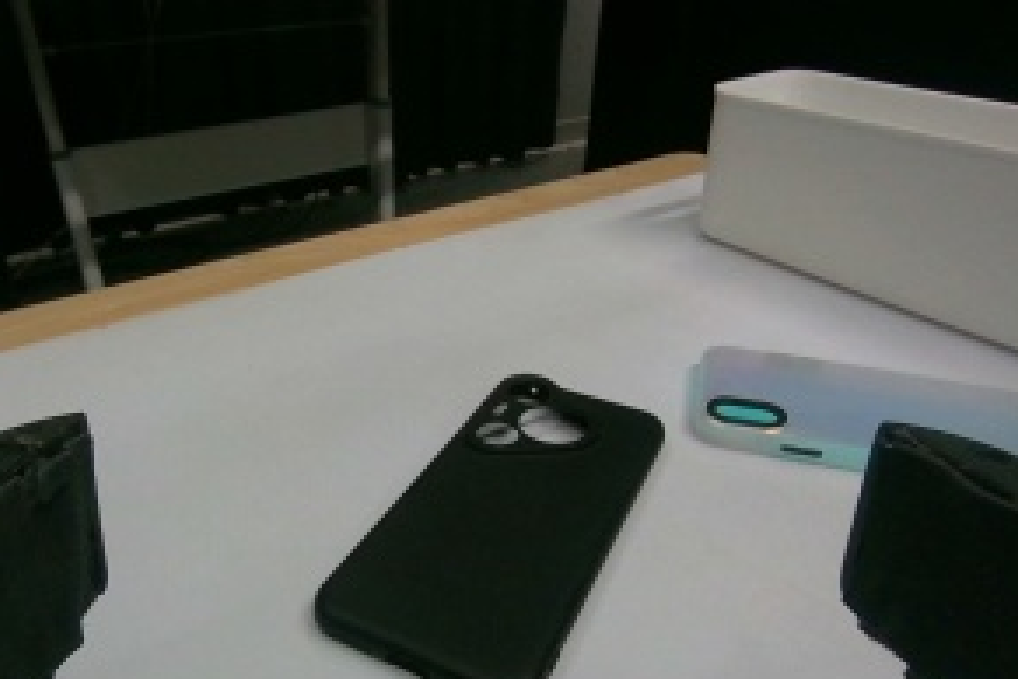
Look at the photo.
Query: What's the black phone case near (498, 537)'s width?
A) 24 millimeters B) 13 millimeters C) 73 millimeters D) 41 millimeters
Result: C
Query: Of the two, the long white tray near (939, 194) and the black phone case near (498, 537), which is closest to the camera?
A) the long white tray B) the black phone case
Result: B
